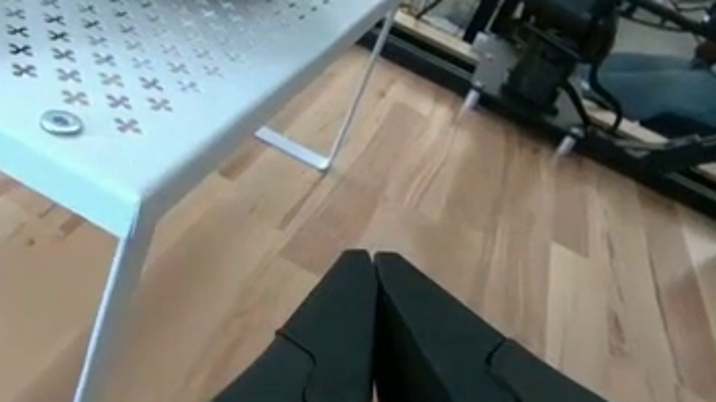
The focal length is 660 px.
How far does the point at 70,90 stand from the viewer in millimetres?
164

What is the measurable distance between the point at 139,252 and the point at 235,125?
0.151 ft

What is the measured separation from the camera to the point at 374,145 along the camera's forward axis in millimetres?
545

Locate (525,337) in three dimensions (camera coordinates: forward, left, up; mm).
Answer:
(419, -103, -84)

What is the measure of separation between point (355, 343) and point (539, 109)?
0.66m

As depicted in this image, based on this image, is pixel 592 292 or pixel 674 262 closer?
pixel 592 292

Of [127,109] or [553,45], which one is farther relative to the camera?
[553,45]

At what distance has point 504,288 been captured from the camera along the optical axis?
454 mm

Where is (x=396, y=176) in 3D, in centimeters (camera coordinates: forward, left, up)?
(51.7, -2.9, 2.0)

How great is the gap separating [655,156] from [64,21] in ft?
2.08

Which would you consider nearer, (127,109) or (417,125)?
(127,109)

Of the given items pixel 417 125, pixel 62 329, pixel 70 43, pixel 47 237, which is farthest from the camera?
pixel 417 125

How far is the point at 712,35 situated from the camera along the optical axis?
178.1 centimetres

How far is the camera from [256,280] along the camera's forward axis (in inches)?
14.36

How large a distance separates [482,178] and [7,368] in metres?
0.41

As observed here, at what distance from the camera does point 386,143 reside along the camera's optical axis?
0.56 metres

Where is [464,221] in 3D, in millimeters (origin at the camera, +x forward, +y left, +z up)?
(503, -79, -15)

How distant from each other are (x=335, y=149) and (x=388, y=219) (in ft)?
0.21

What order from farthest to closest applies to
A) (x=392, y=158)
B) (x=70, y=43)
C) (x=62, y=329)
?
1. (x=392, y=158)
2. (x=62, y=329)
3. (x=70, y=43)

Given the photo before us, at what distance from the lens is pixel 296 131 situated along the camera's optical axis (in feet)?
1.68

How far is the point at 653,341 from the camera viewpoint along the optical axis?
472 millimetres

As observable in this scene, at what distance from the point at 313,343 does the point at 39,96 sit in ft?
0.39

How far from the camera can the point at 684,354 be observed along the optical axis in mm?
475
